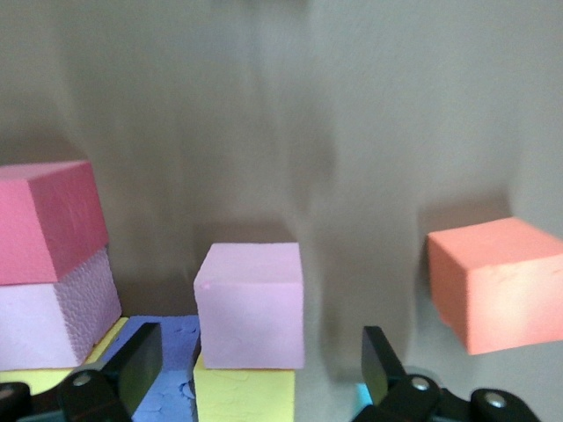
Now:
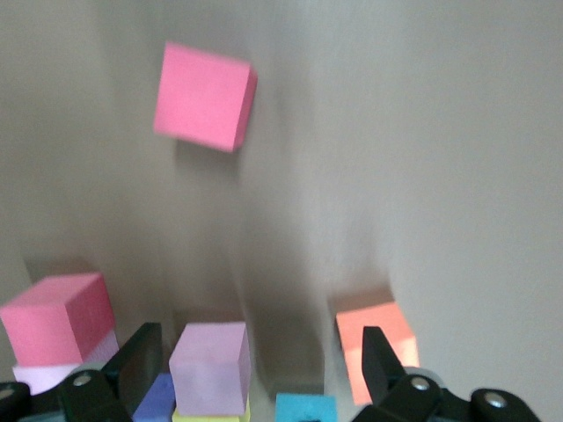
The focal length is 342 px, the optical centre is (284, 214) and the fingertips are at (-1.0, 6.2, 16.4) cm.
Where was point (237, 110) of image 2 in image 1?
out of view
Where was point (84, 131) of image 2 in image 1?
out of view
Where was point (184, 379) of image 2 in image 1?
[213, 310]
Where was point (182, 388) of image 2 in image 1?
[210, 323]
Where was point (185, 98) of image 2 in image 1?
out of view
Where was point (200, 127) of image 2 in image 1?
out of view
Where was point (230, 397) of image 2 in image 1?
[283, 341]
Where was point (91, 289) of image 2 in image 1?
[71, 177]
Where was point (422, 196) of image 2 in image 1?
out of view
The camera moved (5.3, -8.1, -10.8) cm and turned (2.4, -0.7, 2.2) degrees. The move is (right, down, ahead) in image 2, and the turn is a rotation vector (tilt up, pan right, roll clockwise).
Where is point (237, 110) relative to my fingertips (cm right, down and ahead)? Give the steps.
Same point in image 1: out of view, so can't triangulate
Depth by eye: about 23.9 cm
Right of the camera = (x - centre x) * depth / focal length = (237 - 284) * 23.9 / 342 = -3.3 cm
Down from the camera = (y - centre y) * depth / focal length = (110 - 214) * 23.9 / 342 = -7.3 cm
Offset = (right, down, depth) - fingertips = (-3.3, -7.3, 23.9) - (-1.0, 6.2, 16.4) = (-2.3, -13.5, 7.5) cm
Would the fingertips close on that exact spot? no
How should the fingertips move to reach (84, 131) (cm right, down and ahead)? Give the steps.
Same point in image 1: out of view, so can't triangulate
Depth by eye: about 30.4 cm
Right of the camera: about -17.9 cm
Down from the camera: about -7.5 cm
Offset = (right, down, depth) - fingertips = (-17.9, -7.5, 30.4) - (-1.0, 6.2, 16.4) = (-16.9, -13.7, 14.0) cm
Would the fingertips close on that exact spot? no
